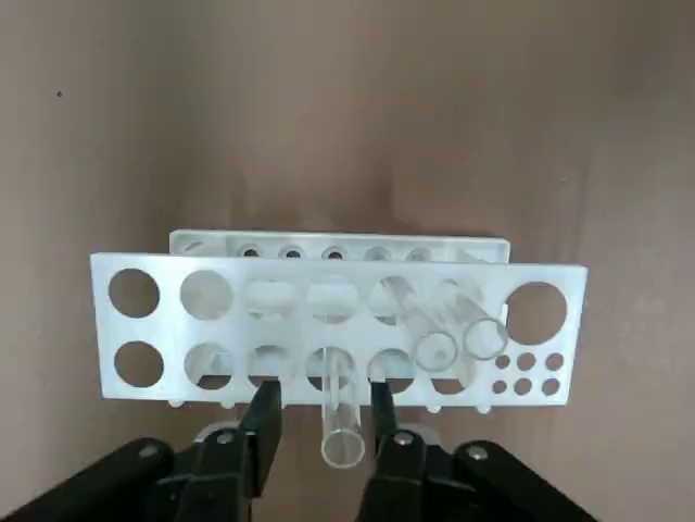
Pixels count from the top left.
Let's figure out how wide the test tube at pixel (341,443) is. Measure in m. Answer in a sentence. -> The test tube at pixel (341,443) has a width of 0.014 m.
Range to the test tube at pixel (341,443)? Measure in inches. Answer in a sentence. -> The distance between the lens and the test tube at pixel (341,443) is 5.6 in.
